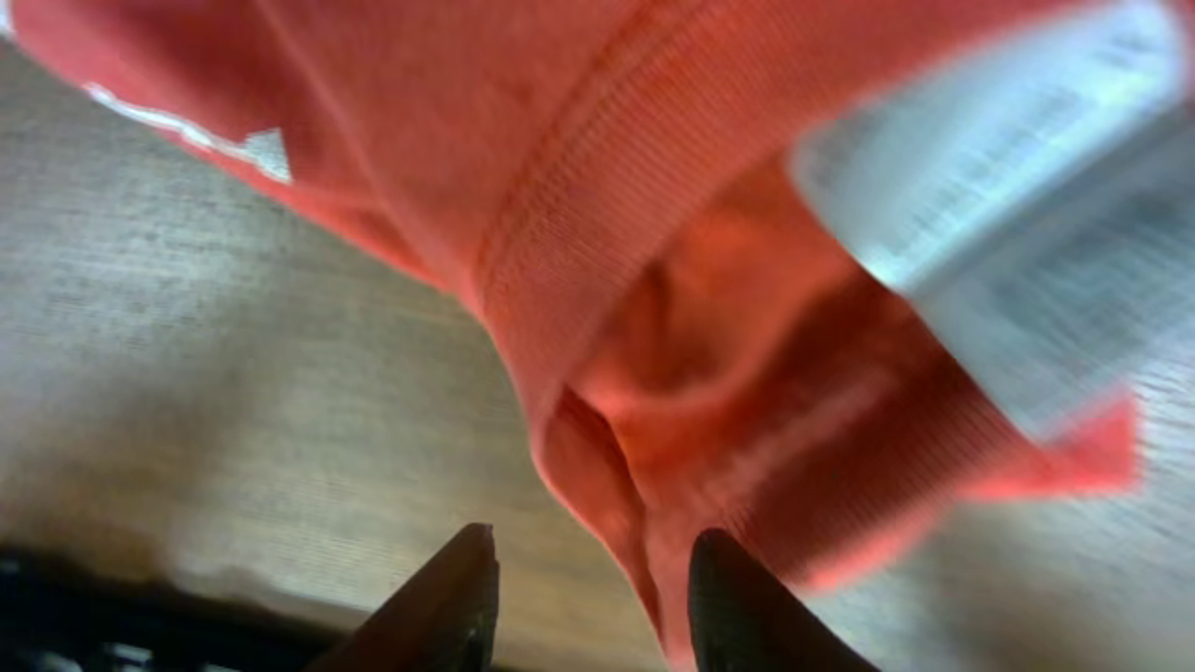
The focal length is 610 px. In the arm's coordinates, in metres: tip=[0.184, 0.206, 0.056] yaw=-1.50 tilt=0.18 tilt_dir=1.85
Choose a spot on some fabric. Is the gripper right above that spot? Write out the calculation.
Fabric: pixel (678, 366)
Going straight down, the gripper lands at: (635, 375)
Error right in the picture: about 0.009 m
Error up in the picture: about 0.001 m
Picture right, in the arm's axes = (cos(yaw), sin(yaw)) = (cos(-1.50), sin(-1.50)) = (0.071, -0.997)
Picture up, in the arm's axes = (-sin(yaw), cos(yaw)) = (0.997, 0.071)
Move = error right * picture right + error up * picture up = 0.009 * (0.071, -0.997) + 0.001 * (0.997, 0.071) = (0.002, -0.009) m
New position = tip + move = (0.184, 0.206) + (0.002, -0.009) = (0.186, 0.197) m
Distance to move = sqrt(0.002^2 + (-0.009)^2) = 0.009 m
Lined up (within 0.02 m)? 0.009 < 0.02, so yes
